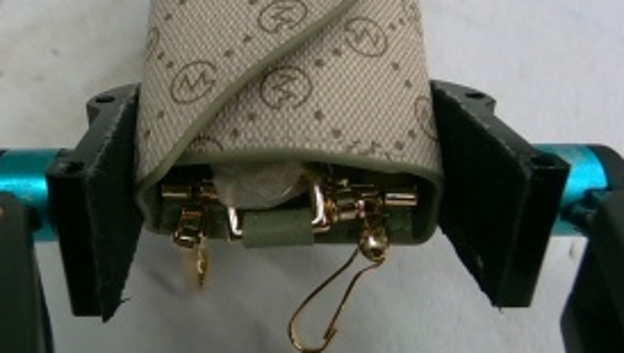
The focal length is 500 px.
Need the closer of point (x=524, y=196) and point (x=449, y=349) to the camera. Pretty sure it's point (x=524, y=196).
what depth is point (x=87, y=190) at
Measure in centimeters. It's about 6.8 cm away.
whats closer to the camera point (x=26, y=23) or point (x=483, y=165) I'd say point (x=483, y=165).
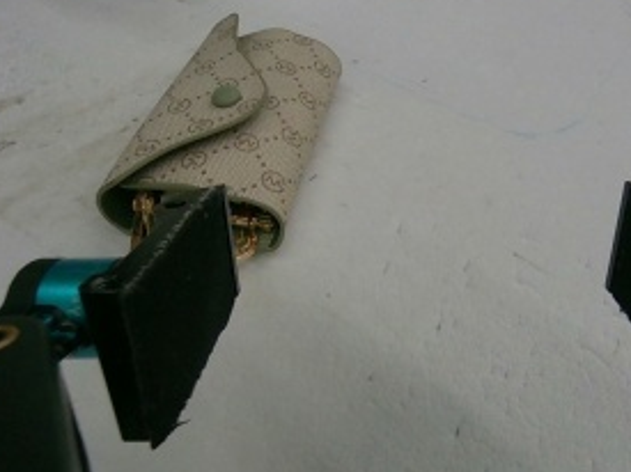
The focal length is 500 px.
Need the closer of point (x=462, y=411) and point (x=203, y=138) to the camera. Pretty sure it's point (x=462, y=411).
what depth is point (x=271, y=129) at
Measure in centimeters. It's about 18.3 cm away.
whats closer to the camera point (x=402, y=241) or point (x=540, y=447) I'd say point (x=540, y=447).
